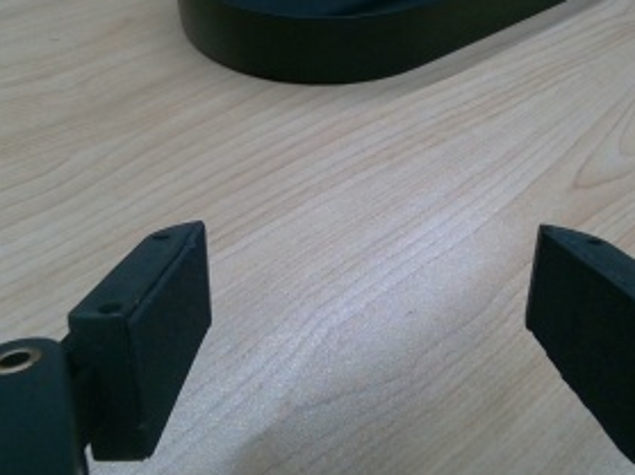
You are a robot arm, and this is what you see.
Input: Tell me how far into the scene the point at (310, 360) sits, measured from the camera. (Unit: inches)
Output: 5.3 inches.
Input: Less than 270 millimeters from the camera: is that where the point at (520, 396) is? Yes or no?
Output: Yes.
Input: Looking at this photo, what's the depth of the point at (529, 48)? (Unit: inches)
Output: 9.4 inches.
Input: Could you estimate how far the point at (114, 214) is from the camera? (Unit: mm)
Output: 168 millimeters.
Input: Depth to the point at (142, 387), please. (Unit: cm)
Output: 6.9 centimeters.
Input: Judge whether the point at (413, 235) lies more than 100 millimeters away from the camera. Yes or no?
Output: Yes.
